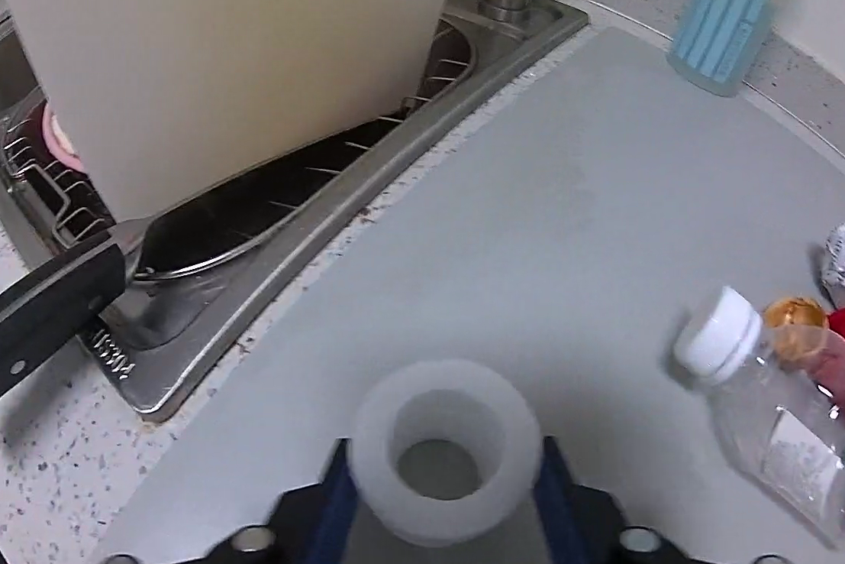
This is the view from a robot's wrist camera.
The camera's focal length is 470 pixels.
Which half, bottom or top, does the white cutting board at pixel [215, 7] occupy after the frame is given a three-quarter turn clockwise?
=> bottom
If the photo is rotated 180 degrees, on which side of the tissue roll at pixel [462, 404] does the blue-capped bottle at pixel [716, 63] appear, right or left?
=> left
Is the white cutting board at pixel [215, 7] closer to the image's right edge than to its left edge?
=> no
If this photo were rotated 180 degrees, which would then sit nearer the bottom edge, the blue-capped bottle at pixel [716, 63] or the tissue roll at pixel [462, 404]?
=> the blue-capped bottle
If a vertical line is drawn on the image halfway between the blue-capped bottle at pixel [716, 63] and the tissue roll at pixel [462, 404], is the tissue roll at pixel [462, 404] to its left or right?
=> left
First claim: the tissue roll at pixel [462, 404] is nearer the camera than the blue-capped bottle at pixel [716, 63]. Second claim: the blue-capped bottle at pixel [716, 63] is nearer the camera than the tissue roll at pixel [462, 404]. Which is false, the first claim or the second claim?
=> the second claim
